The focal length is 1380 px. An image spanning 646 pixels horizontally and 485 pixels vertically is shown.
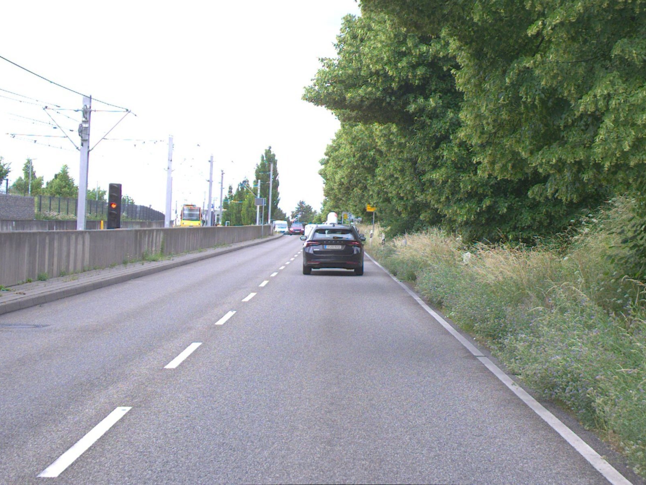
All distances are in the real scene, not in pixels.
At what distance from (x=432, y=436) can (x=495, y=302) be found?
932cm

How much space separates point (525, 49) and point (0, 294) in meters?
10.2

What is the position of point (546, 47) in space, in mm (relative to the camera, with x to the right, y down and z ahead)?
(2806, -2431, 17339)

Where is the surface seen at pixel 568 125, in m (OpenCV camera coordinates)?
(2.89, -1.37, 16.29)

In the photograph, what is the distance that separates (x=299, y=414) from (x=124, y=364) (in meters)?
4.23

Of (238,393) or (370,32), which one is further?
(370,32)

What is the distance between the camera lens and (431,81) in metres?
29.6

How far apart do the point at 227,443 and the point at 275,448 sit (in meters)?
0.36

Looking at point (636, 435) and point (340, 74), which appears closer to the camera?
point (636, 435)

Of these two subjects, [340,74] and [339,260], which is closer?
[340,74]

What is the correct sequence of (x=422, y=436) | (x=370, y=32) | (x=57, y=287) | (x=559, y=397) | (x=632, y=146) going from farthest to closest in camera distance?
1. (x=370, y=32)
2. (x=57, y=287)
3. (x=632, y=146)
4. (x=559, y=397)
5. (x=422, y=436)

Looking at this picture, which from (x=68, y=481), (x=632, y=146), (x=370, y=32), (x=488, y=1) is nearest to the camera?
(x=68, y=481)

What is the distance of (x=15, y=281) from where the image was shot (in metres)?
25.8

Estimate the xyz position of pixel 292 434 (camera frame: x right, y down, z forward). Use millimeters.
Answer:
(-222, 1359, 9898)

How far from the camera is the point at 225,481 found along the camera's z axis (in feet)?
27.0

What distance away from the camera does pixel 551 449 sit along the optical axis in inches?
379

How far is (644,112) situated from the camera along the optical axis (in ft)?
45.4

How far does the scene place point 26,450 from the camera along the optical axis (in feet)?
30.2

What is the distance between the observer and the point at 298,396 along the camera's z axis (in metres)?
12.2

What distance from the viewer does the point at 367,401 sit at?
11929 millimetres

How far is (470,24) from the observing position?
57.4 ft

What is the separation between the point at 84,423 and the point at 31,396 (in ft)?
5.30

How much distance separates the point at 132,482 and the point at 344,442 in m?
1.97
